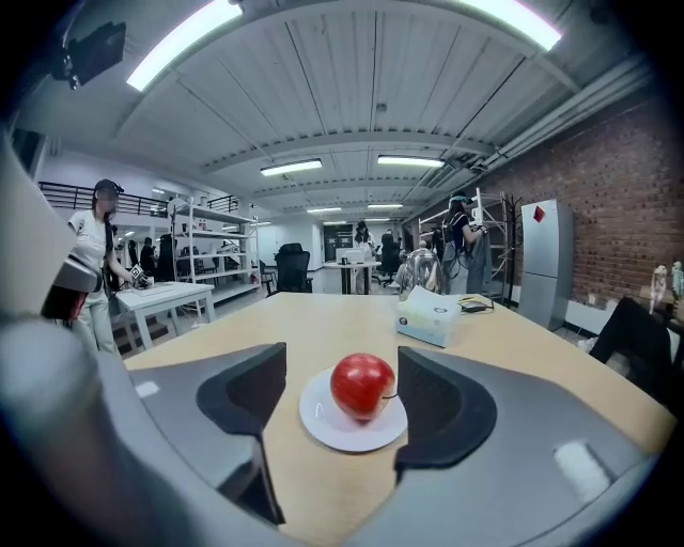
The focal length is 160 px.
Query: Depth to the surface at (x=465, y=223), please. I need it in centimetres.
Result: about 141 centimetres
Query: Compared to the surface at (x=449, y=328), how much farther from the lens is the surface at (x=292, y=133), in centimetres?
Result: about 175 centimetres
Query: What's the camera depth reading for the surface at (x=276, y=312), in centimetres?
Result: about 55 centimetres
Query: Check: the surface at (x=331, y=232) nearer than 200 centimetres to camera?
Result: no
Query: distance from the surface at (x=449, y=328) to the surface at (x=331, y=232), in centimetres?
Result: about 479 centimetres
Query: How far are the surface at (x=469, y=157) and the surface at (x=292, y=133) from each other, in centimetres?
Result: about 329 centimetres
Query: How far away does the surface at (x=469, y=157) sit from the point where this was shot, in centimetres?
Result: about 234 centimetres
